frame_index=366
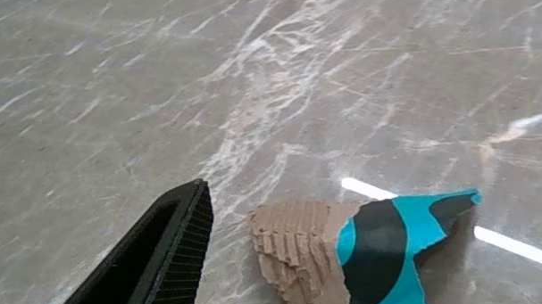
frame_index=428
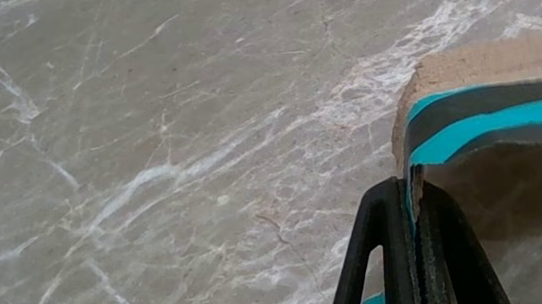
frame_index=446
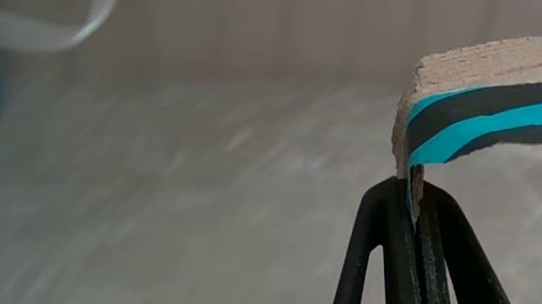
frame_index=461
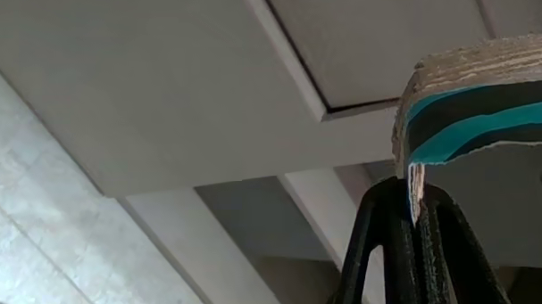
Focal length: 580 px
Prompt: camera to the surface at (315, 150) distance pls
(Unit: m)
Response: 0.590

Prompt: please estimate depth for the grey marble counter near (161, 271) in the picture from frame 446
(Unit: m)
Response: 0.505

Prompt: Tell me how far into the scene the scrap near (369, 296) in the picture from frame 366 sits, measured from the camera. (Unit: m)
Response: 0.151

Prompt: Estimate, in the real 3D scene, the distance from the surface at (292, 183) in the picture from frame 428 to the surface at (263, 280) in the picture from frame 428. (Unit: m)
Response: 0.031

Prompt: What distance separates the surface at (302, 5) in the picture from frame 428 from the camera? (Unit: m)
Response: 0.225

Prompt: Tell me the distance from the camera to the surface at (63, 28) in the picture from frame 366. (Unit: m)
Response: 0.361

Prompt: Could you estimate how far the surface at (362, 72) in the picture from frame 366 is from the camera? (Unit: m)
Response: 0.271

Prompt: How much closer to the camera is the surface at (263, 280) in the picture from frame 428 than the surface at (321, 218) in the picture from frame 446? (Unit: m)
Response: 0.422

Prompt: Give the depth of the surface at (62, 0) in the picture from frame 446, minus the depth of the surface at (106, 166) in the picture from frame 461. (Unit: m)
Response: -0.319

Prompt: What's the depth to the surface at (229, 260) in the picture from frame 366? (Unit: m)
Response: 0.206

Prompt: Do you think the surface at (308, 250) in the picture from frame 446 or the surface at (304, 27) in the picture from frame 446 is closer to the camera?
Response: surface at (308, 250) in the picture from frame 446

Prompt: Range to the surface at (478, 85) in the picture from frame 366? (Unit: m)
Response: 0.247

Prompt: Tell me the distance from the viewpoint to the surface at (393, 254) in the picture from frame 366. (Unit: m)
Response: 0.152

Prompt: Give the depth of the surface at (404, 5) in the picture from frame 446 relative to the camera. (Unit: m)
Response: 0.635

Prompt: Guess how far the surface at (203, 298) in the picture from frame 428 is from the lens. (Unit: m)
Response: 0.148

